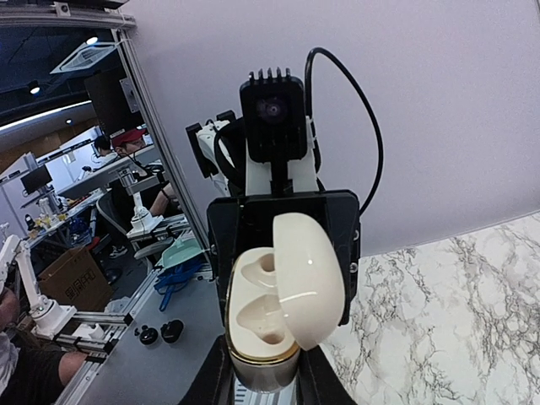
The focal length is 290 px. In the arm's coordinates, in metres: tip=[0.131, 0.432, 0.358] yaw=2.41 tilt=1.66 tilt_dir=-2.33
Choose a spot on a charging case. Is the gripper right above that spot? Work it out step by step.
Charging case: pixel (285, 304)
Spot straight below the gripper: (266, 348)
Gap right in the picture: about 0.014 m
Gap up in the picture: about -0.011 m, ignoring height (the point only appears above the landing spot because of the viewpoint)
Picture right, in the arm's axes = (cos(yaw), sin(yaw)) = (cos(2.41), sin(2.41)) = (-0.744, 0.668)
Picture up, in the arm's axes = (-sin(yaw), cos(yaw)) = (-0.668, -0.744)
Move = gap right * picture right + gap up * picture up = 0.014 * (-0.744, 0.668) + (-0.011) * (-0.668, -0.744) = (-0.003, 0.018) m
Target = tip + move = (0.131, 0.432) + (-0.003, 0.018) = (0.128, 0.450) m
Distance to move = sqrt((-0.003)^2 + 0.018^2) = 0.018 m
Lined up (within 0.02 m)? 0.018 < 0.02, so yes
